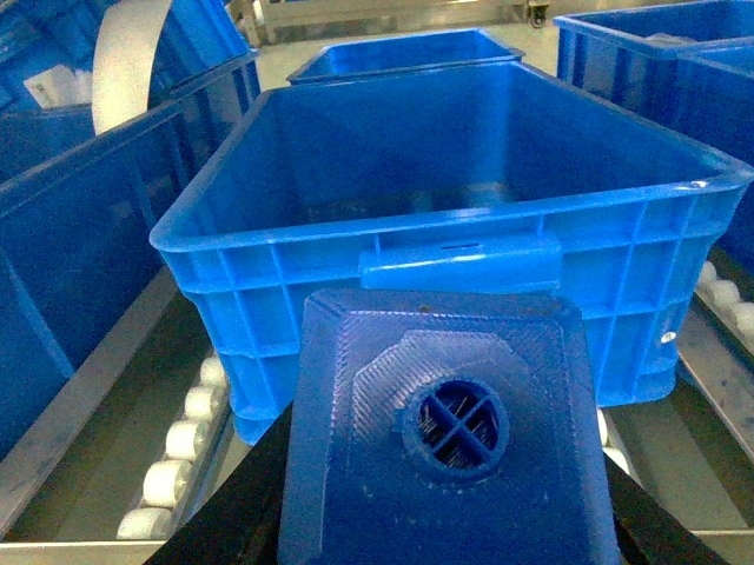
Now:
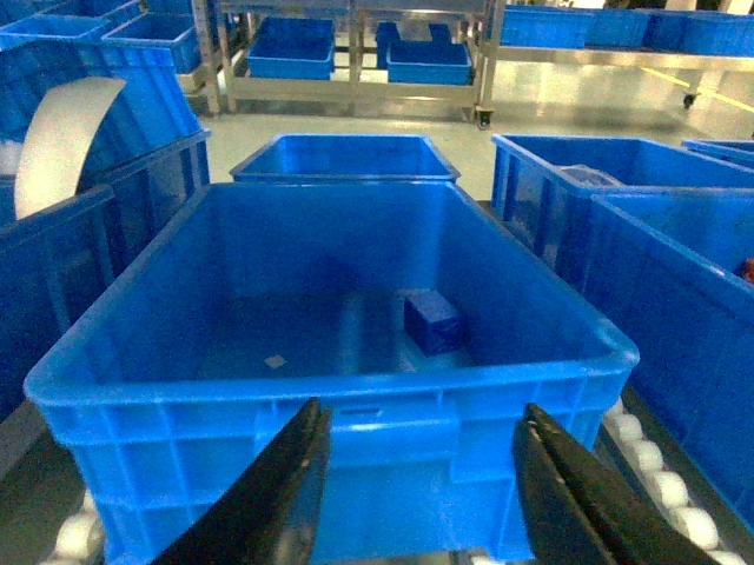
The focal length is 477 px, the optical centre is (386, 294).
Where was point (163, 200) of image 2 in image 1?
[222, 125]
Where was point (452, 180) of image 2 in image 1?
[518, 59]
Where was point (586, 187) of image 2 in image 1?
[670, 47]
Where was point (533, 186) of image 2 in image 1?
[604, 63]
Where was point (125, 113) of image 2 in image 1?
[178, 32]
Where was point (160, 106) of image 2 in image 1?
[209, 24]
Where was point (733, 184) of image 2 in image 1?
out of view
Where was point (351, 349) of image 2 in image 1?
hidden
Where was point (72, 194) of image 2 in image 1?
[144, 110]
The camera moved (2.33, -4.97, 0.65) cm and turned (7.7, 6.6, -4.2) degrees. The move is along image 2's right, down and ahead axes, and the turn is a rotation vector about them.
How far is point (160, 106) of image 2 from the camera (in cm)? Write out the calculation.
Same point in image 1: (209, 24)
Lens distortion: small
Corrected for the turn = (209, 24) rotated by (-7.7, -6.6, 4.2) degrees = (176, 79)
Disparity in y = 79 - 106 = -27 px
Pixels from centre = 79 - 294 = -215 px
Depth = (focal length * move down - pixels from centre * move ahead) / disparity = (477 * (-4.97) - (-215) * 0.65) / (-27) = (-2370.69 - (-139.75)) / (-27) = -2230.94 / (-27) = 82.6 cm
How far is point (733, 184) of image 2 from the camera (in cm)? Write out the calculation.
Same point in image 1: out of view, so can't triangulate
Depth by eye: about 77.3 cm
